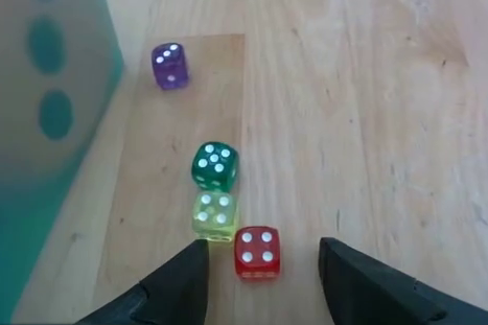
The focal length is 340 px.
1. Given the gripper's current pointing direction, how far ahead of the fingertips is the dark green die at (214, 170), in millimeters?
approximately 12 mm
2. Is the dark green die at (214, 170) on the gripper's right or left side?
left
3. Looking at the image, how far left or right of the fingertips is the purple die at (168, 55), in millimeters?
36 mm to the left
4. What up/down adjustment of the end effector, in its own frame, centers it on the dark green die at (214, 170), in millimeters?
23 mm up
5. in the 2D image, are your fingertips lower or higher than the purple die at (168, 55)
lower
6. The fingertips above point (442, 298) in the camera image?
yes
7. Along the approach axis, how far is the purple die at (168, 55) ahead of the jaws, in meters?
approximately 0.052 m
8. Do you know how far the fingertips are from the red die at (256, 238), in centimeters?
approximately 1.0 cm
